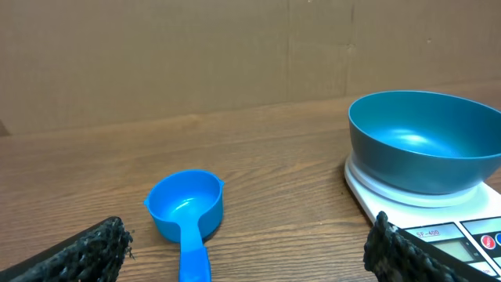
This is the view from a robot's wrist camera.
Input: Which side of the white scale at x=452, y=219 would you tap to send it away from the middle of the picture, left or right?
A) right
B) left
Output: B
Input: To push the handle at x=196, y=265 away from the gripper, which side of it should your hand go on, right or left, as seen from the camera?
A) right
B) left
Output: A
